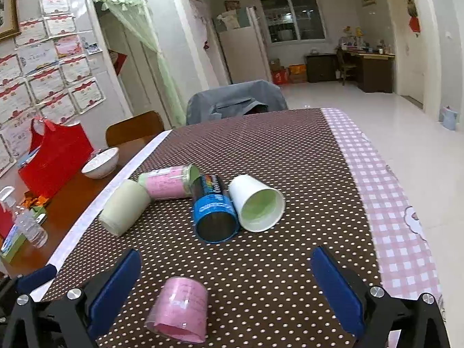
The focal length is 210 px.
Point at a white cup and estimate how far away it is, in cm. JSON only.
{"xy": [259, 205], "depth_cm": 33.4}
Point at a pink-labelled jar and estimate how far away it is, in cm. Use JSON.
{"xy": [164, 183], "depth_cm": 41.1}
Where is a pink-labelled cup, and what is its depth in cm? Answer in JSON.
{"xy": [177, 315], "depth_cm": 18.7}
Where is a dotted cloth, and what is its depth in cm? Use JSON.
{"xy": [276, 343], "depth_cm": 18.3}
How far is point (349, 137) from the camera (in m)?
0.47
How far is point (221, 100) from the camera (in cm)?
98.7
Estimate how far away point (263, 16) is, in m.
3.47
